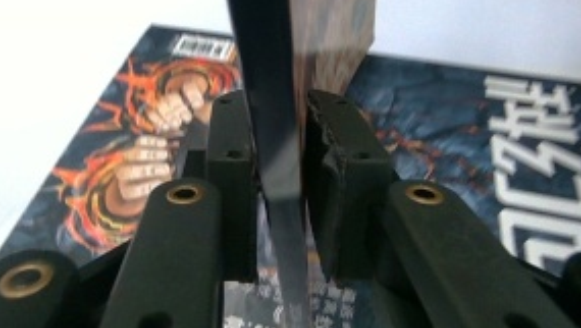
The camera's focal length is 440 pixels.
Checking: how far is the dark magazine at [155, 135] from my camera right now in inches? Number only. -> 8.9
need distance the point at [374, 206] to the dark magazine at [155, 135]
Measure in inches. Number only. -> 6.6
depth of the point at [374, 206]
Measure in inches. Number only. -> 3.2
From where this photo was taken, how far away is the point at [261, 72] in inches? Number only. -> 2.5
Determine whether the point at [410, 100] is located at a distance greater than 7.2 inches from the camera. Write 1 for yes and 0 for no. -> 1
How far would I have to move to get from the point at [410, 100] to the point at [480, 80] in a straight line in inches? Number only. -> 1.8
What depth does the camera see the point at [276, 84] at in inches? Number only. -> 2.6
